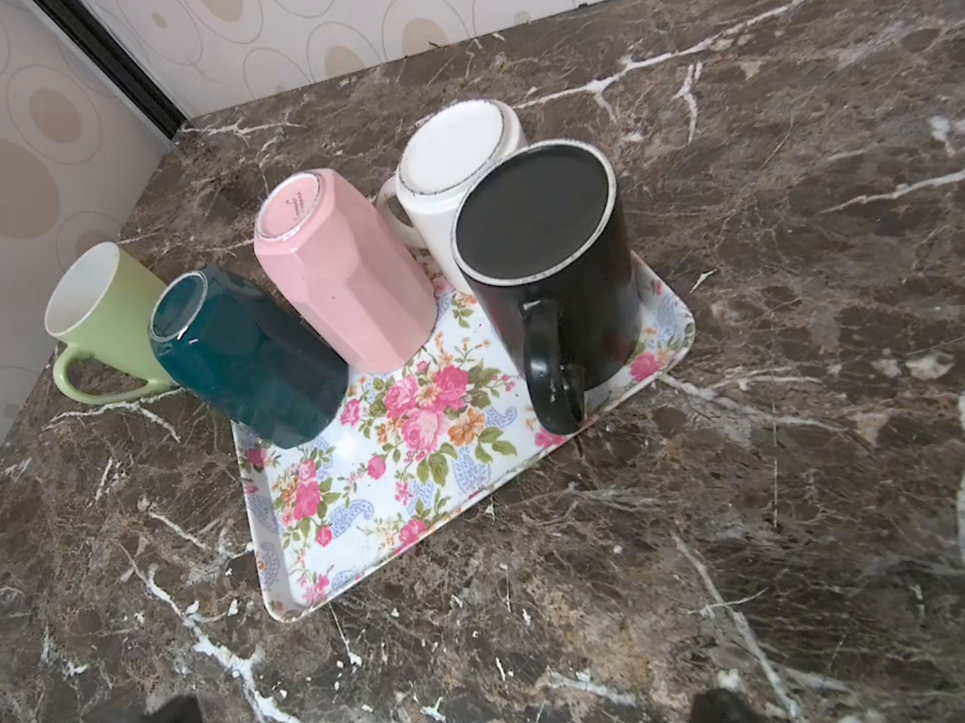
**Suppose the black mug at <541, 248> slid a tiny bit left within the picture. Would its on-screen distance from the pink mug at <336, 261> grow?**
no

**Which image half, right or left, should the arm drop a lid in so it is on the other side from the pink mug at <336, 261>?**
right

